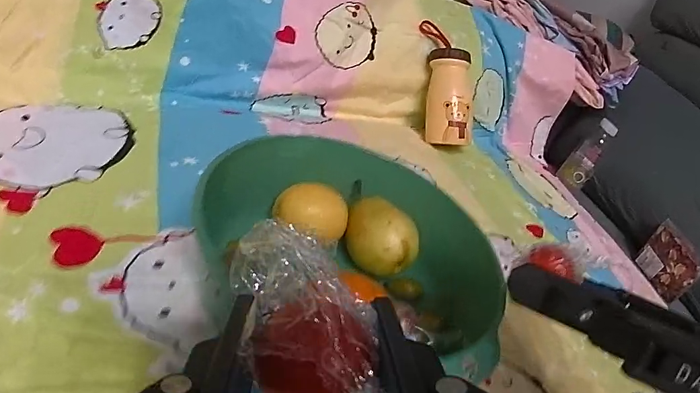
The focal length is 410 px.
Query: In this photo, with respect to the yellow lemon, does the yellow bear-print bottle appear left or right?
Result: right
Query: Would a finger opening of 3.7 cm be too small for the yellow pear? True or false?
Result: true
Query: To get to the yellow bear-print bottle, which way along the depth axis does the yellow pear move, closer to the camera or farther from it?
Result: farther
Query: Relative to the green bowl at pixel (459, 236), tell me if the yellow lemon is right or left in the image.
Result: left
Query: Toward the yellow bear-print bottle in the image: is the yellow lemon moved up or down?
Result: up
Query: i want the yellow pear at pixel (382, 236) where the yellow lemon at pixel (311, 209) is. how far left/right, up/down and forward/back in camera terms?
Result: 5.3 cm left, 2.0 cm up, 0.2 cm forward
